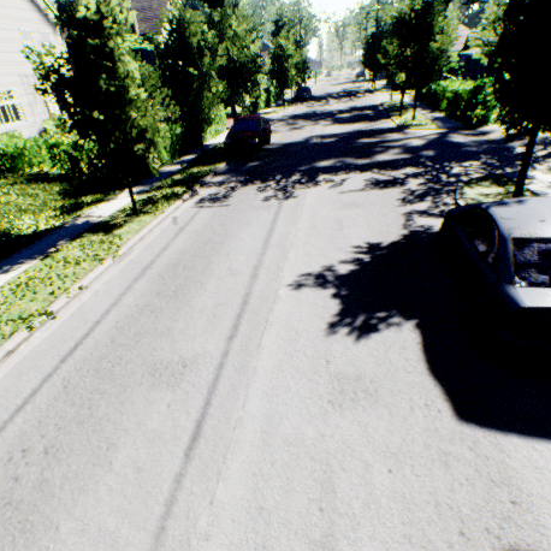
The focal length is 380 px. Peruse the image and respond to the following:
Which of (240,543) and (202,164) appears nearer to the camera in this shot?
(240,543)

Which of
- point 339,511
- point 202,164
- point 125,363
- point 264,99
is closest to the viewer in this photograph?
point 339,511

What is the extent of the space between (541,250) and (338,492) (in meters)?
4.04

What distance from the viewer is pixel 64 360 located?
19.9 feet

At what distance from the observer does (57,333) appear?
680 centimetres

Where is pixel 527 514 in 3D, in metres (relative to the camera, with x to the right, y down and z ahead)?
(2.36, 2.26, 3.67)

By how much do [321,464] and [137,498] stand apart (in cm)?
203

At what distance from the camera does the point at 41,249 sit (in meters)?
10.4

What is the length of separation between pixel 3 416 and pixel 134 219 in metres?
8.19

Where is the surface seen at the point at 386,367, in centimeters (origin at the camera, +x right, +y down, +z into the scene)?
(157, 133, 557)

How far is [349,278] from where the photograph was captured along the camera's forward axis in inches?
316

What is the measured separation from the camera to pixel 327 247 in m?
9.50

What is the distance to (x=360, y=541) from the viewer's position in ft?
11.3

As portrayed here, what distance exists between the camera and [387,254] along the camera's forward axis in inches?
352

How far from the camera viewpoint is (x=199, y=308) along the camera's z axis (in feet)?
23.9

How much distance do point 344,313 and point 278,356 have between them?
1632 millimetres

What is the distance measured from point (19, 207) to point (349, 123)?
22.6 m

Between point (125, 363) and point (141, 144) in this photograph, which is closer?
point (125, 363)

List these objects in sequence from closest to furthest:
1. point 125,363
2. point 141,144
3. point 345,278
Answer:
point 125,363
point 345,278
point 141,144

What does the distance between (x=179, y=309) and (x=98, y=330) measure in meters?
1.54

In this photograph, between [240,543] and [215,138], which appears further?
[215,138]

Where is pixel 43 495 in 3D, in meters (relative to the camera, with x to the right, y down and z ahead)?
(-2.57, 2.43, 3.93)

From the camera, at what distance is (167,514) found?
3.71 m
